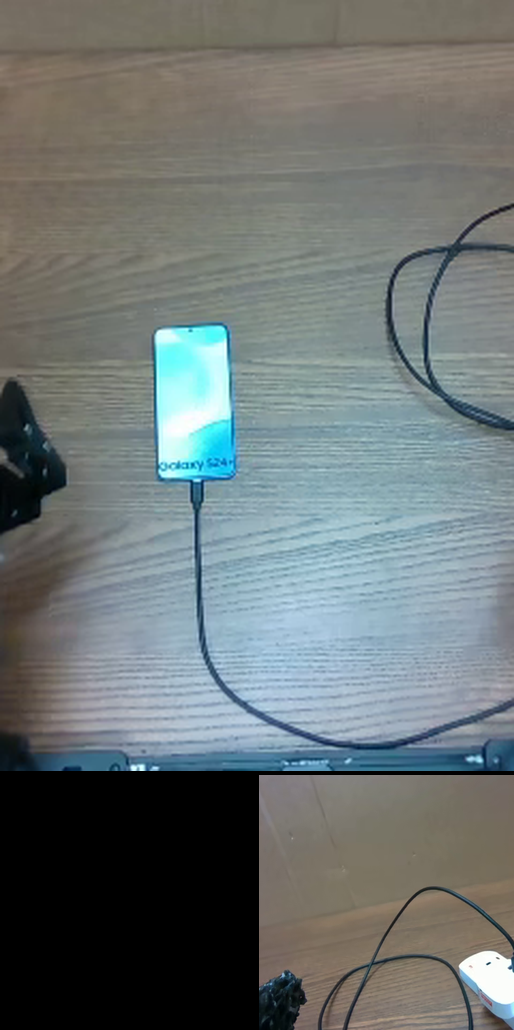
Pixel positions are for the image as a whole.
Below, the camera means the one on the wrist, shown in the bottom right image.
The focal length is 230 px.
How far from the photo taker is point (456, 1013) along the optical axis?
278mm

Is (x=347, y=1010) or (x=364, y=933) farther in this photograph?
(x=364, y=933)

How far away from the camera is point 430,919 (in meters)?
0.50

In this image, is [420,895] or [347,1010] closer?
[347,1010]

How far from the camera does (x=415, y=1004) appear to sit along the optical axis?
310 mm

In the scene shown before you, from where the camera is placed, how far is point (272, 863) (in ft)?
2.11

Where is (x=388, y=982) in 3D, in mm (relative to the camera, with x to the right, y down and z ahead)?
(5, 127, 364)

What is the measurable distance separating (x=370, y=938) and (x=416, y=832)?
11.06 inches

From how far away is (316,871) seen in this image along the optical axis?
2.094 ft

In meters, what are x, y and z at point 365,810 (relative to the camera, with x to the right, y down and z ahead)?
(-0.048, -0.222, 0.562)

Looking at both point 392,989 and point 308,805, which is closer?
point 392,989

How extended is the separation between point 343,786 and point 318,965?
1.318ft

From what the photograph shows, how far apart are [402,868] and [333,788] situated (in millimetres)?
248

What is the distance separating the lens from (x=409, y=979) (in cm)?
35.7

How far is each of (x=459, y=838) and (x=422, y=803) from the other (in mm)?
126

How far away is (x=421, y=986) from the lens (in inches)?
13.22

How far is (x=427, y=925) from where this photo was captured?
482 millimetres
